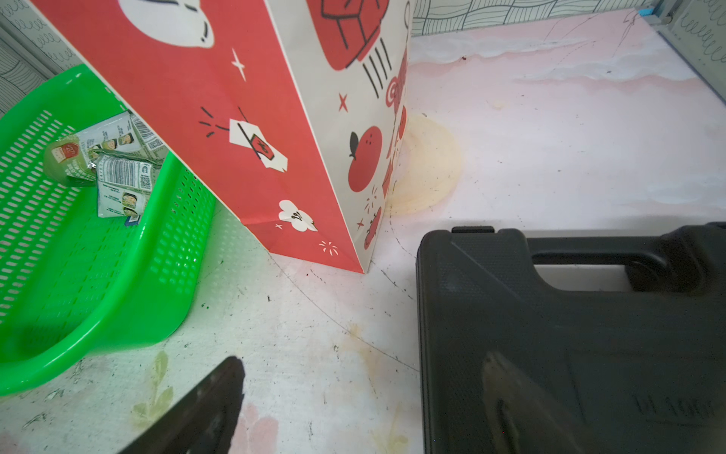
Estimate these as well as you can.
Measured horizontally, which side edge of the photo is a shorter distance from the black case seen at <624, 353>: right or left?
right
Say the black case seen at <624, 353> is blown rightward. Does it drift toward the middle or the edge of the image?
the edge
